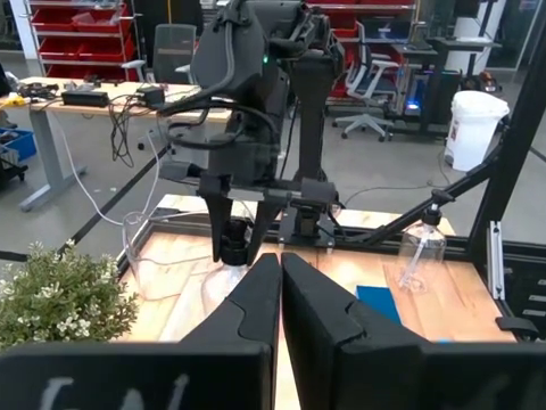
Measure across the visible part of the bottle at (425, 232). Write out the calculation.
True size: about 20.0 cm
Edge pixels: (413, 290), (435, 190)
Size in pixels = sqrt((435 - 413)^2 + (290 - 190)^2) = 102 px
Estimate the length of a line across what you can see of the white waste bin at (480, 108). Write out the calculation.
True size: about 34.0 cm
Edge pixels: (452, 120), (490, 141)
Size in pixels = sqrt((490 - 452)^2 + (141 - 120)^2) = 43 px
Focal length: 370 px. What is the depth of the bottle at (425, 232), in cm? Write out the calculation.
Distance from the camera = focal length * true size / size in pixels = 370 * 20.0 / 102 = 72.5 cm
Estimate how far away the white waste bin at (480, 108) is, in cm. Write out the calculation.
Distance from the camera = focal length * true size / size in pixels = 370 * 34.0 / 43 = 292.6 cm
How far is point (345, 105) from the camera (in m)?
4.28
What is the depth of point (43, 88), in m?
2.40
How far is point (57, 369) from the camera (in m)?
0.03
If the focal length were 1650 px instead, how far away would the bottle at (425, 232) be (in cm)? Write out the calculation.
Distance from the camera = focal length * true size / size in pixels = 1650 * 20.0 / 102 = 323.5 cm
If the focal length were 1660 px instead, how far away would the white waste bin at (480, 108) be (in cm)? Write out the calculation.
Distance from the camera = focal length * true size / size in pixels = 1660 * 34.0 / 43 = 1312.6 cm
